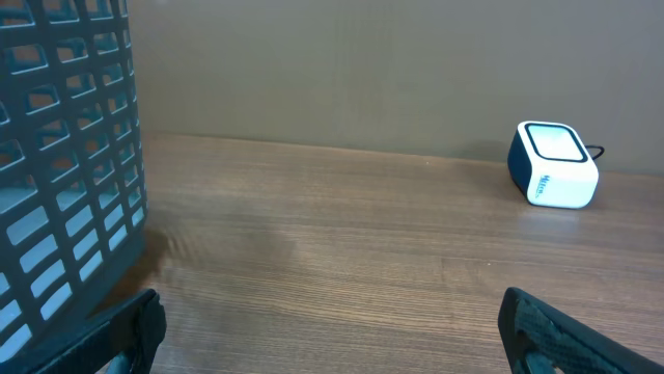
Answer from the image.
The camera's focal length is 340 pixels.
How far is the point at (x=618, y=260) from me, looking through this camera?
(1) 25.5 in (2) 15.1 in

2

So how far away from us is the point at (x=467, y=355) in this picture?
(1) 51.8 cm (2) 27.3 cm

2

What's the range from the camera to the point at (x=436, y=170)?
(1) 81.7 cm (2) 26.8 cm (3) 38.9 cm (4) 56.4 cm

4

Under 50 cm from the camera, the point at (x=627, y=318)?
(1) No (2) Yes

2

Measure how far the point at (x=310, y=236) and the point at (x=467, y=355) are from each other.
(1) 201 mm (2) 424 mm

1

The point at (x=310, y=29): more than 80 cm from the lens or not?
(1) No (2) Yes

1

